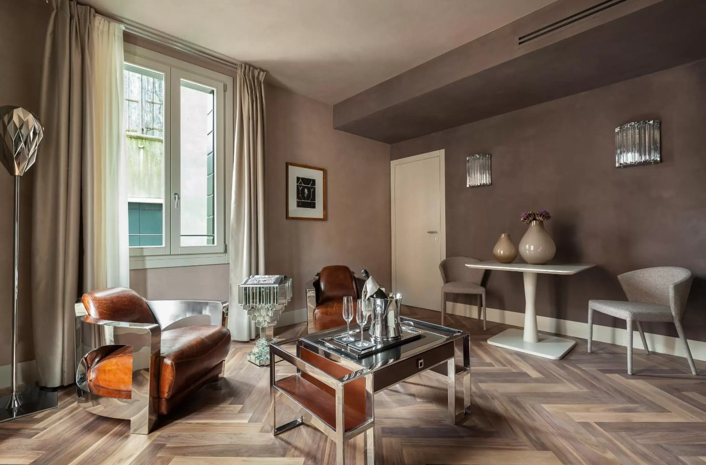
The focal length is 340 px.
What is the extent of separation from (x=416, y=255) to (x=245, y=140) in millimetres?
2782

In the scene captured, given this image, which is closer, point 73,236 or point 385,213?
point 73,236

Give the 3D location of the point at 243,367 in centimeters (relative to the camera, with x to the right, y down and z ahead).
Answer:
(-87, 108, 268)

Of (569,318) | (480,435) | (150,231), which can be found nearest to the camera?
(480,435)

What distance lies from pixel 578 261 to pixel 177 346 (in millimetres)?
3683

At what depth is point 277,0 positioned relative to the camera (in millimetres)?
2453

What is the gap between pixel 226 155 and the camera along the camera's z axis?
11.2ft

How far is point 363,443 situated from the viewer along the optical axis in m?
1.71

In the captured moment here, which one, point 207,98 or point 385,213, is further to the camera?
point 385,213

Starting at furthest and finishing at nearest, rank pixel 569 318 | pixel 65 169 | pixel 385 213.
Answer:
1. pixel 385 213
2. pixel 569 318
3. pixel 65 169

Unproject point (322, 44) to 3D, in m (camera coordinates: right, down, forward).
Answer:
(-0.27, -1.70, 3.04)

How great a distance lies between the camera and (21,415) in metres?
1.93

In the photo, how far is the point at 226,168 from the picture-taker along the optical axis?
3.41 meters

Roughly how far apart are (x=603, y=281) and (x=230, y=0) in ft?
13.4

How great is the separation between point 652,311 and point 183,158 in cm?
410

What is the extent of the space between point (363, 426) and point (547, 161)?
3444mm

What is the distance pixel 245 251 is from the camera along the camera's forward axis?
332 centimetres

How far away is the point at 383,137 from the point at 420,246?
1652mm

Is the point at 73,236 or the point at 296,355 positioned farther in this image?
the point at 73,236

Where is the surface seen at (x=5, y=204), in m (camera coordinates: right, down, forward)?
(-2.38, -0.19, 2.30)

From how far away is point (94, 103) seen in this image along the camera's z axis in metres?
2.50

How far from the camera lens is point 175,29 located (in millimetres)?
2811

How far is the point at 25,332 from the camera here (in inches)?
92.9
